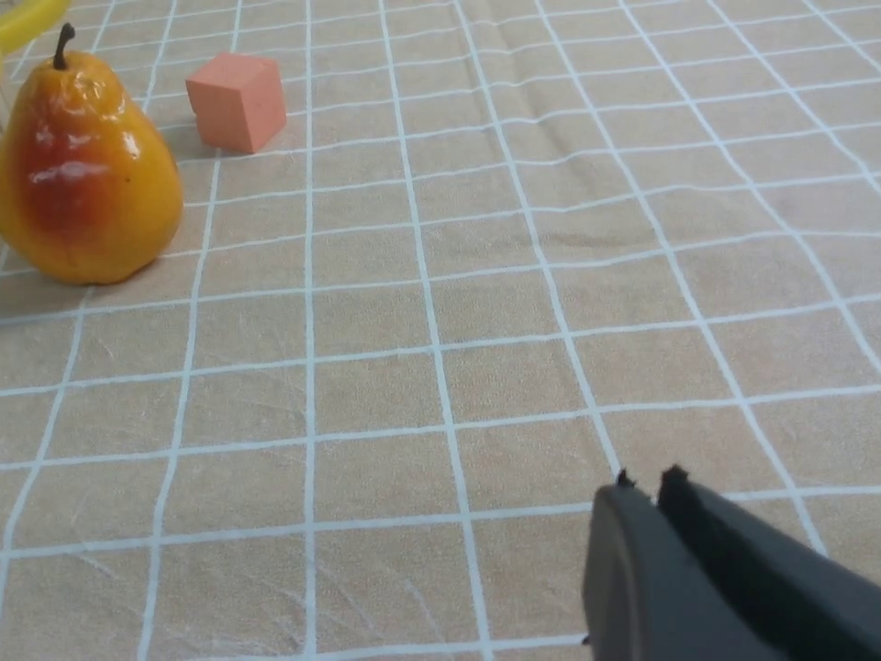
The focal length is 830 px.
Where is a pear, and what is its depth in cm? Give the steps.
Pixel: (83, 178)
Edges: (5, 241), (142, 112)
Size in pixels = sqrt((142 - 5)^2 + (241 - 112)^2) = 188 px
True size ≈ 7.8 cm
Distance from the camera = focal length * true size / size in pixels = 830 * 7.8 / 188 = 34.4 cm
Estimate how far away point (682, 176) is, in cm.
37.6
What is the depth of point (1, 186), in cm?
33.6
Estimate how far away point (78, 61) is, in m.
0.332
